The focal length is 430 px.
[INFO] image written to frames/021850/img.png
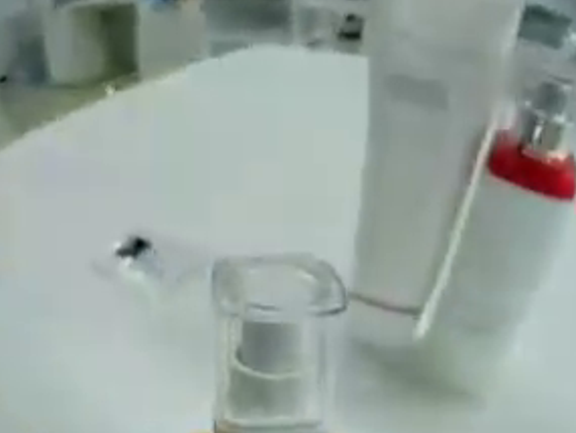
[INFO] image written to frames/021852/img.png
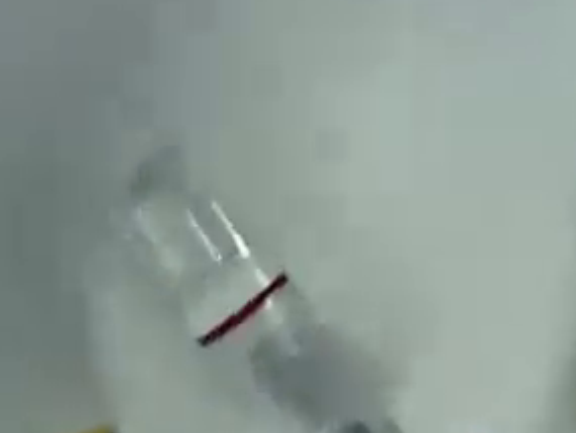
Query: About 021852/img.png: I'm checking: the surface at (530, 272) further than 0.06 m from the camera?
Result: yep
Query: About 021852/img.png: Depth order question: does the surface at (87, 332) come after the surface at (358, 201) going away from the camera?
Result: nope
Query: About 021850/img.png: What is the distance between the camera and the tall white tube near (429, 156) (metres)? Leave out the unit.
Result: 0.159
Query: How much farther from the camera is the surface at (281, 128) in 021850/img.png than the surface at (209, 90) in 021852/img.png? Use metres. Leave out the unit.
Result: 0.366
